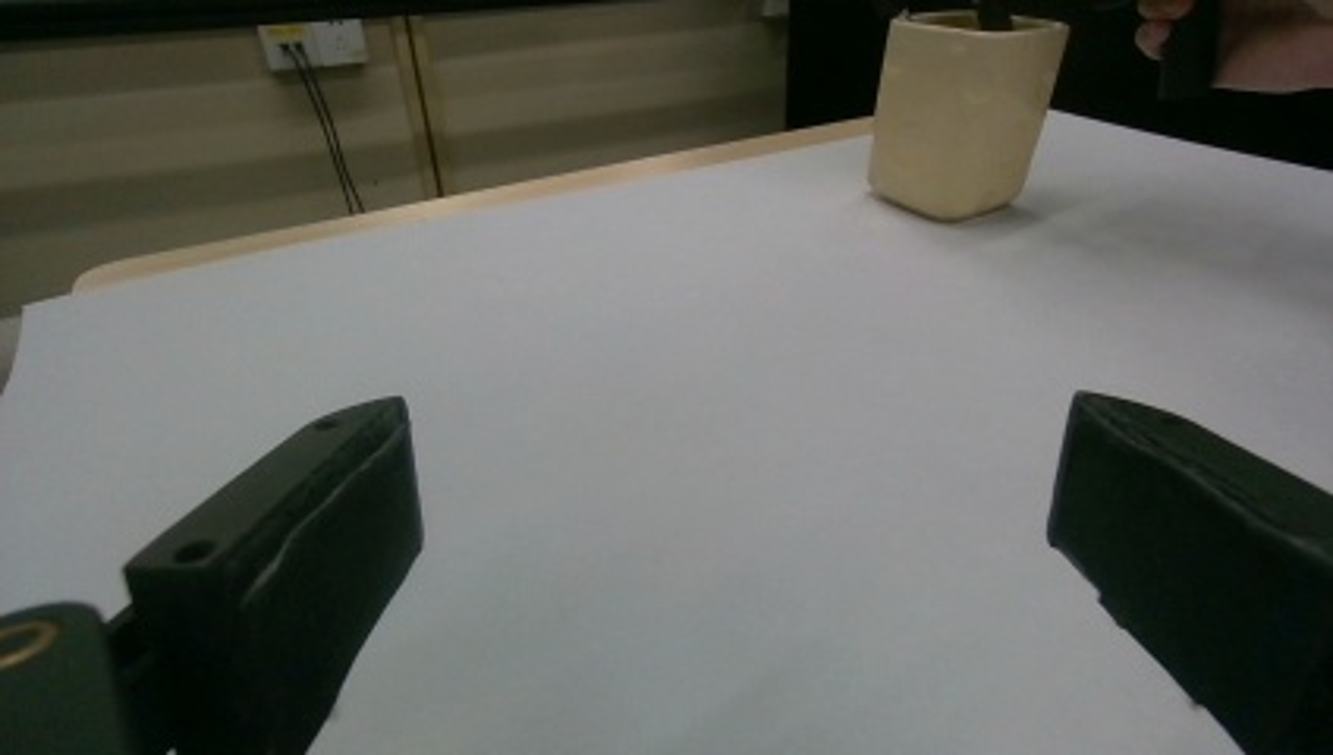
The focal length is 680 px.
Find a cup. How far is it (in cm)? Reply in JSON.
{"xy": [963, 77], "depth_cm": 37.3}
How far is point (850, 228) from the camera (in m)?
0.415
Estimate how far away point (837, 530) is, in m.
0.218
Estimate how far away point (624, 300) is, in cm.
34.1
